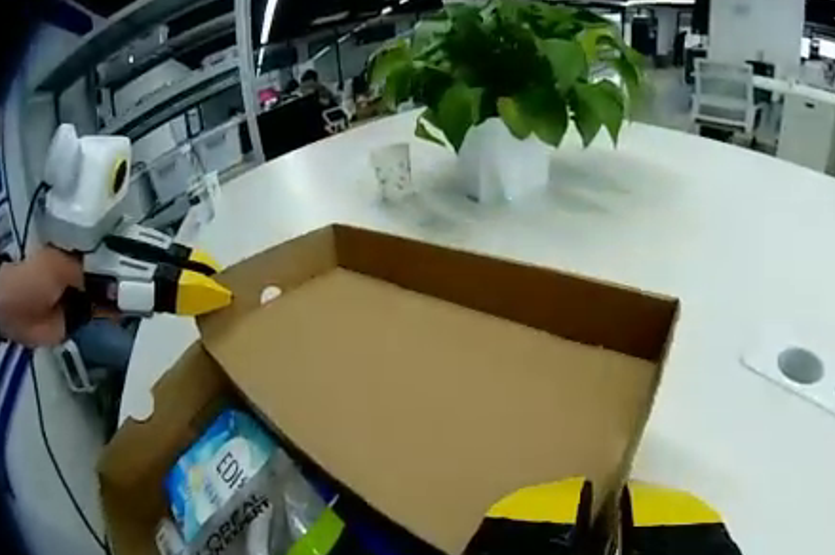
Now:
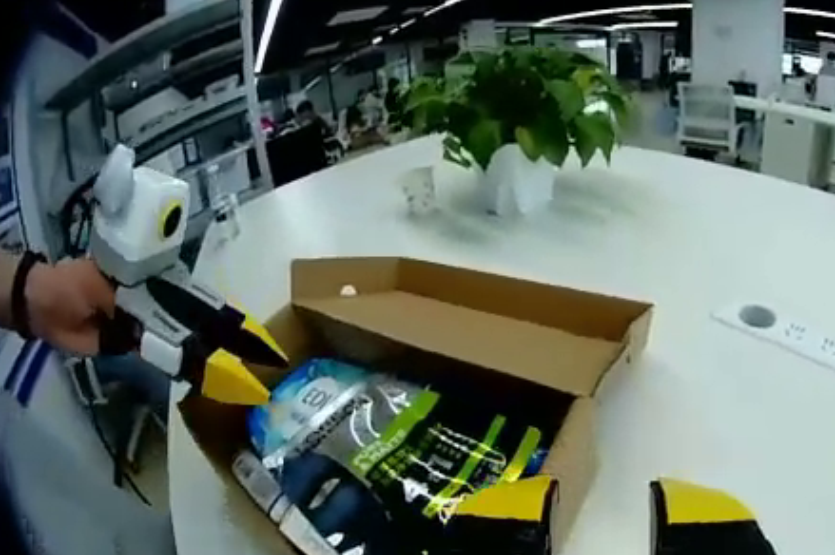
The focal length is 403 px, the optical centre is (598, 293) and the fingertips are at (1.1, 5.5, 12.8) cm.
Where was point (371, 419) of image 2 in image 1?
[269, 536]
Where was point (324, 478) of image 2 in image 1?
out of view
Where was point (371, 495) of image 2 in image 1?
out of view
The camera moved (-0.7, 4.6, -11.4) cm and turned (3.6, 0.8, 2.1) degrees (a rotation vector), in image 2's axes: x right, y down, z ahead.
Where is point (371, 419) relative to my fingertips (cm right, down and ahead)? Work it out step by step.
In image 1: (269, 536)
Lens distortion: too large to triangulate
Depth by eye ≈ 21.7 cm
Right of the camera ≈ -14.3 cm
Down from the camera ≈ 8.0 cm
From the fingertips = (right, down, depth) - fingertips = (-14.3, 8.0, 21.7) - (1.1, 5.5, 12.8) = (-15.4, 2.5, 8.9) cm
Would closing now pinch that exact spot? no
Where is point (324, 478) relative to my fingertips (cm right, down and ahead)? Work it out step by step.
In image 1: out of view, so can't triangulate
Depth by eye ≈ 17.2 cm
Right of the camera ≈ -15.6 cm
Down from the camera ≈ 10.5 cm
From the fingertips = (right, down, depth) - fingertips = (-15.6, 10.5, 17.2) - (1.1, 5.5, 12.8) = (-16.7, 5.0, 4.4) cm
Would closing now pinch that exact spot? no
